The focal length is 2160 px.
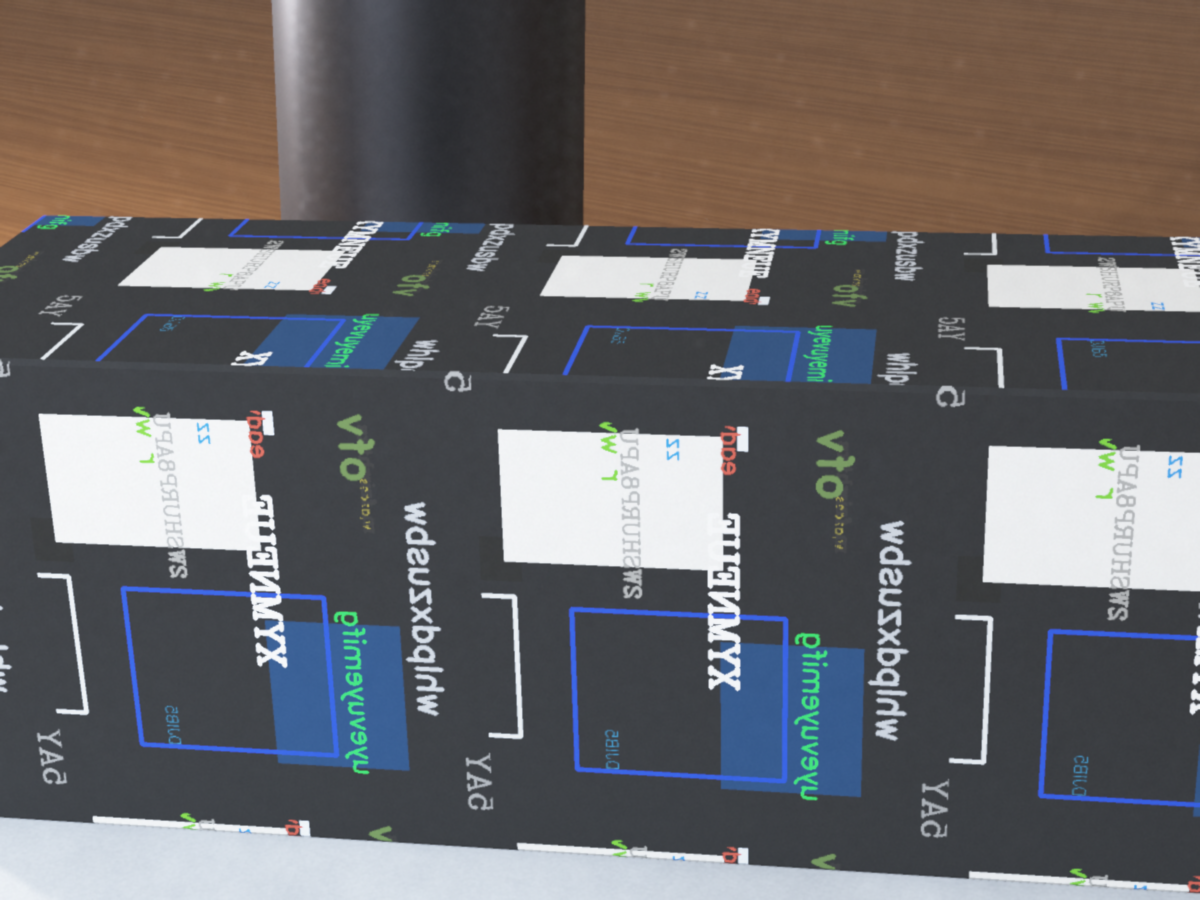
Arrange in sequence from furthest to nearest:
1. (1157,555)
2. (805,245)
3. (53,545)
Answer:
(805,245) > (53,545) > (1157,555)

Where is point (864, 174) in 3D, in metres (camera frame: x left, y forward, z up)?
(-0.155, 1.268, 0.161)

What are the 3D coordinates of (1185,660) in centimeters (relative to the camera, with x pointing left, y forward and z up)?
(-8.1, 29.9, -2.9)

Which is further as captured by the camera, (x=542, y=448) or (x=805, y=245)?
(x=805, y=245)

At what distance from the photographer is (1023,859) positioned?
12.40 inches

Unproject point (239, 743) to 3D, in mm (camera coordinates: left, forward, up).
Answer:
(55, 328, -45)

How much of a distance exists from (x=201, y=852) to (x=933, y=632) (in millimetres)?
117

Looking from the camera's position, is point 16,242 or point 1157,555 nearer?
point 1157,555

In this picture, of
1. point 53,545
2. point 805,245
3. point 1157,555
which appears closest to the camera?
point 1157,555

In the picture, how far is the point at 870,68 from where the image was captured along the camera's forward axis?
1526 millimetres

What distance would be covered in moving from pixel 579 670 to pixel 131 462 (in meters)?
0.071

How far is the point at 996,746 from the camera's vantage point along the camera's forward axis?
30.9 centimetres

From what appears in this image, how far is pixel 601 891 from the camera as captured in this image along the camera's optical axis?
12.52 inches

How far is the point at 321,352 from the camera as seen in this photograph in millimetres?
309

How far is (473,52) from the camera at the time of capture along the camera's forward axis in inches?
19.57

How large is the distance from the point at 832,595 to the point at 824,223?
0.890 meters

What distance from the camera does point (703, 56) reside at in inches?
62.08

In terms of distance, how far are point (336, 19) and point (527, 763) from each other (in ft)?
0.766

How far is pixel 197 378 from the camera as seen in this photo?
306 mm

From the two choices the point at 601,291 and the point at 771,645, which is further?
the point at 601,291

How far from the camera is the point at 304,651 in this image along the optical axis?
320 mm

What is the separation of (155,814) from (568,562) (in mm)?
81

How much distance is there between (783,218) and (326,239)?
0.846 meters
